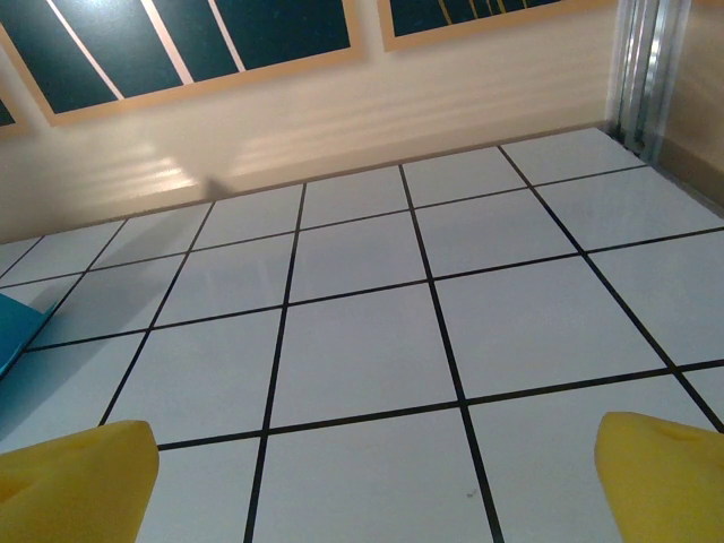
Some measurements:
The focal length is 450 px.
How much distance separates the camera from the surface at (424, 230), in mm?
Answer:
350 millimeters.
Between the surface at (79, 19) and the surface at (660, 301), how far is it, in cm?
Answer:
51.4 centimeters.
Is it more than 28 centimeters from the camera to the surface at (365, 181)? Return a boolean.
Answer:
True
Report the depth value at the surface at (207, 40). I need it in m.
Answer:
0.416 meters.
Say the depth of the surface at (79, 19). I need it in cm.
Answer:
40.3 centimeters.
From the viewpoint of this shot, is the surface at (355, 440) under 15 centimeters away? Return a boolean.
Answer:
False
